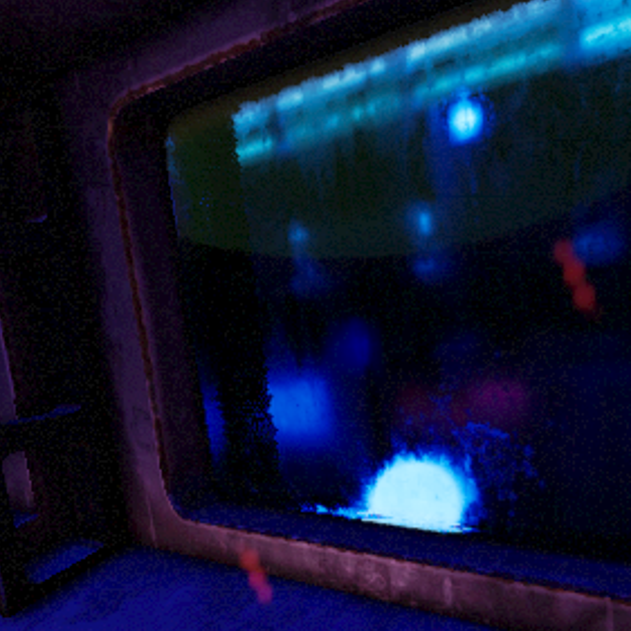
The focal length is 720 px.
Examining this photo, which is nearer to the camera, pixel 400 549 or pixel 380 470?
pixel 400 549

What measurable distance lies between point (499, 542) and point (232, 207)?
115 centimetres

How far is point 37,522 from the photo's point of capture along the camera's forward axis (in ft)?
8.04

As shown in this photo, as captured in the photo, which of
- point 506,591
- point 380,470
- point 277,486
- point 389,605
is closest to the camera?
point 506,591

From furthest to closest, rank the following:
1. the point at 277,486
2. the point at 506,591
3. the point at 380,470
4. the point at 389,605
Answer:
the point at 277,486 > the point at 380,470 > the point at 389,605 > the point at 506,591

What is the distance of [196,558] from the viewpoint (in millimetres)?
2078

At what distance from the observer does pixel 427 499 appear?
1702 millimetres

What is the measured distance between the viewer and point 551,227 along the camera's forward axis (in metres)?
1.45

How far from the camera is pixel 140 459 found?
87.4 inches

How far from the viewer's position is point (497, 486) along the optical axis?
156 centimetres

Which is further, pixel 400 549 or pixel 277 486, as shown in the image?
pixel 277 486

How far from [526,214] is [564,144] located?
146 mm

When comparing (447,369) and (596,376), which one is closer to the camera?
(596,376)

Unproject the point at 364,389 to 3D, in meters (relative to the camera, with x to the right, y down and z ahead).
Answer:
(0.13, 0.20, 1.81)

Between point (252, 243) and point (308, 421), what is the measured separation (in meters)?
0.50

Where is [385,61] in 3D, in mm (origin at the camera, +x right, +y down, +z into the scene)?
(165, -538, 1700)

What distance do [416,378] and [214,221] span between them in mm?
790

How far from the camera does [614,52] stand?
135 cm

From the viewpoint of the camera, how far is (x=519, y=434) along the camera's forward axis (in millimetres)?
1517

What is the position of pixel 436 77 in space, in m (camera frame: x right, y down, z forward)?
(0.27, -0.48, 1.61)

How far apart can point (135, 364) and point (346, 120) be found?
0.93 meters

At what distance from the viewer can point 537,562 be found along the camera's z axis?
1.41 meters

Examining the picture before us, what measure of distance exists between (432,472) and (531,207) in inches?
25.5
